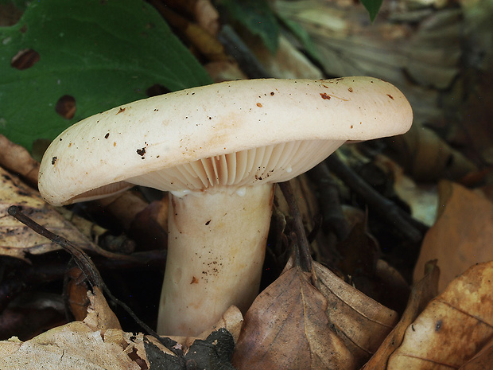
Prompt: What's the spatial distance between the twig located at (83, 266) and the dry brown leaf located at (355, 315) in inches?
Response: 2.3 inches or so.

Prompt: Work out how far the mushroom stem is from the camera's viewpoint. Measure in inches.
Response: About 5.7 inches from the camera.

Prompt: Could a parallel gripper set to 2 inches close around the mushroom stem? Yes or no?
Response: yes

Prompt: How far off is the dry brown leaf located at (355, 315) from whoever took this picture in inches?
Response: Depth: 5.6 inches.

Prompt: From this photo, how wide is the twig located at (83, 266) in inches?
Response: That'd be about 0.1 inches.

